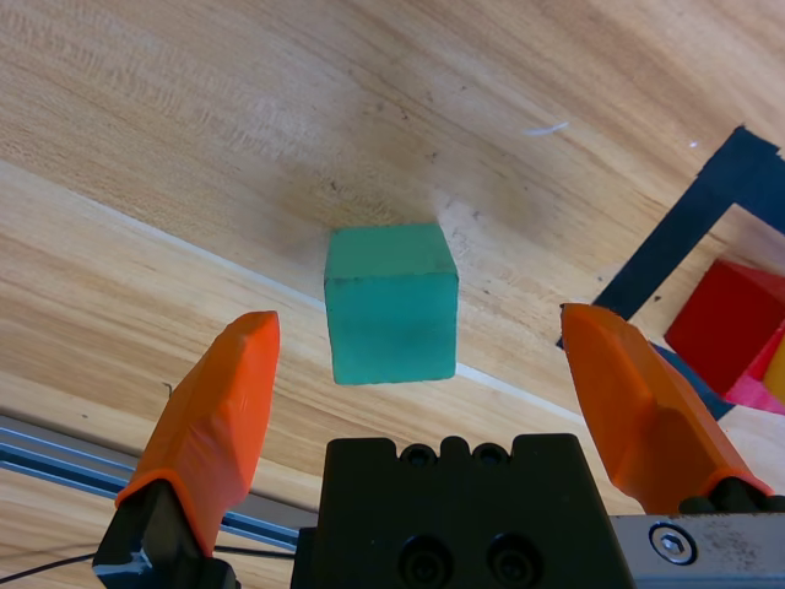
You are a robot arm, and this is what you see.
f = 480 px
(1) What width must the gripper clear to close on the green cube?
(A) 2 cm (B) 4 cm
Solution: (B)
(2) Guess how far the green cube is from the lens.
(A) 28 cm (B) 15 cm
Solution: (B)
